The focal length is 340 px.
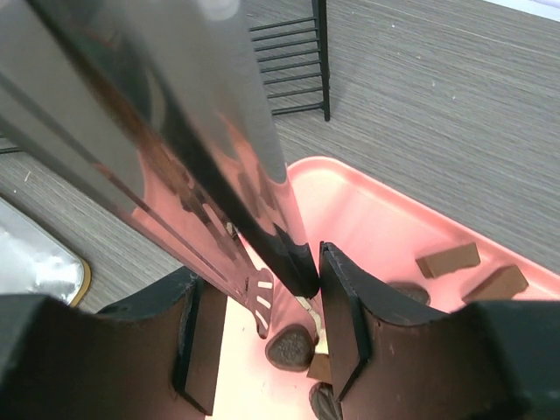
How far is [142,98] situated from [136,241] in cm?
25.6

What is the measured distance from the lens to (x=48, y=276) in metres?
0.284

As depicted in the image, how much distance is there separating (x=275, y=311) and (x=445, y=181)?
6.40 inches

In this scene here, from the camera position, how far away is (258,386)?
0.758 ft

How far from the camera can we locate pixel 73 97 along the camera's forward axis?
0.148 feet

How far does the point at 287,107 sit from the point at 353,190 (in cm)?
9.9

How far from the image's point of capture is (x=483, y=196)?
255 millimetres

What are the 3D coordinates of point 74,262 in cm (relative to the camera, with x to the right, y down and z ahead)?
(-17.3, 4.4, 28.4)

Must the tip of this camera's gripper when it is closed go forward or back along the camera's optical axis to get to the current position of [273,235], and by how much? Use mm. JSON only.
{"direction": "back", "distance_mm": 56}

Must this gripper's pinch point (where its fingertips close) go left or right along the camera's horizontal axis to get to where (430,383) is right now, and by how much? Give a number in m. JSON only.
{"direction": "right", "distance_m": 0.024}

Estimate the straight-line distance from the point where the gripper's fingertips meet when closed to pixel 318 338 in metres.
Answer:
0.109

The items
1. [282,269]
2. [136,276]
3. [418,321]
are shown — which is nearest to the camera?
[418,321]

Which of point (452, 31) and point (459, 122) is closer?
point (459, 122)

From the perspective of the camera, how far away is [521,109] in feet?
0.898

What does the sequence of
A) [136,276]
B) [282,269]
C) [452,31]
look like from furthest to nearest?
[452,31] > [136,276] > [282,269]

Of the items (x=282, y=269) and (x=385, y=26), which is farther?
(x=385, y=26)

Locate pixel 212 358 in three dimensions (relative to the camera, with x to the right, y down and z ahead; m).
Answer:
(-0.022, 0.047, 0.107)

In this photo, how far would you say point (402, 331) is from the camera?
0.049 meters

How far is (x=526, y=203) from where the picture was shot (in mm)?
248

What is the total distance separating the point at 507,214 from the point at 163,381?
0.263 meters

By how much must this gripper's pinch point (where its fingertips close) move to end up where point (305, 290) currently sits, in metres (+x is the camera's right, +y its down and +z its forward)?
(0.012, 0.014, -0.015)

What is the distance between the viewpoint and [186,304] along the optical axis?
0.081 metres

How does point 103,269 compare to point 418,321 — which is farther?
point 103,269

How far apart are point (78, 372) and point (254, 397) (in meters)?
0.214

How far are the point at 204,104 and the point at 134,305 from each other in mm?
48

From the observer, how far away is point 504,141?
26.6 cm

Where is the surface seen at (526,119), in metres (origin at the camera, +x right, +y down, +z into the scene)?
(0.195, -0.072, 0.270)
